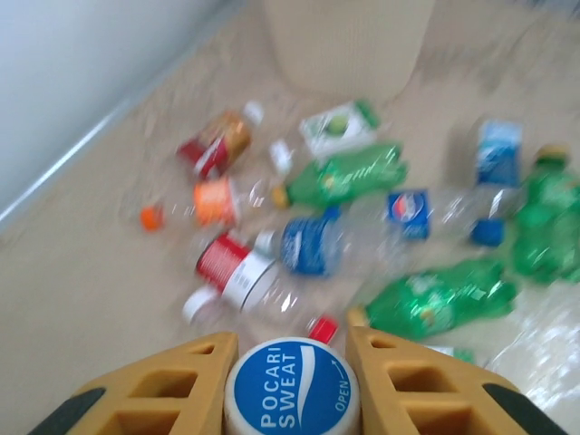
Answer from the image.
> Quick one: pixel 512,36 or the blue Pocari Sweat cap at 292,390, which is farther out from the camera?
pixel 512,36
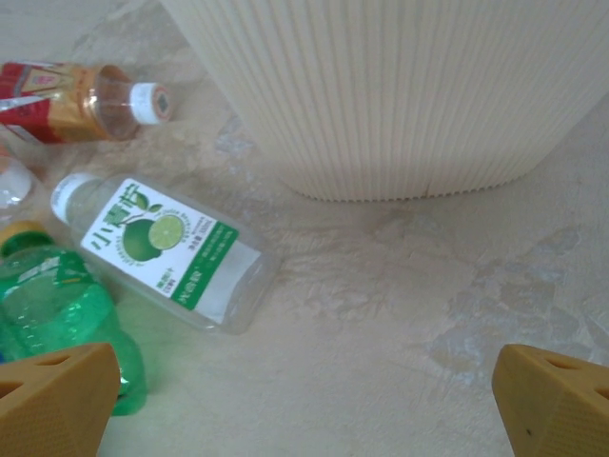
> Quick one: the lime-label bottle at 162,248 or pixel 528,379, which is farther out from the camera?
lime-label bottle at 162,248
